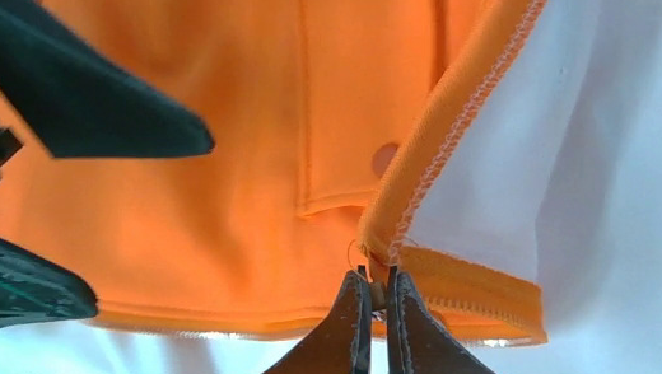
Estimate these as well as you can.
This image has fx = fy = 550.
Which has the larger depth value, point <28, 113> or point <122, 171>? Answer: point <122, 171>
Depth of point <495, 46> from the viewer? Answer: approximately 154mm
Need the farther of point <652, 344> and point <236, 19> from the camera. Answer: point <236, 19>
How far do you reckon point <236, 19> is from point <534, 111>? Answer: approximately 156mm
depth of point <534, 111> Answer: approximately 218mm
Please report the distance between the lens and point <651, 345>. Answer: approximately 195mm
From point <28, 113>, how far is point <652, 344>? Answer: approximately 247mm
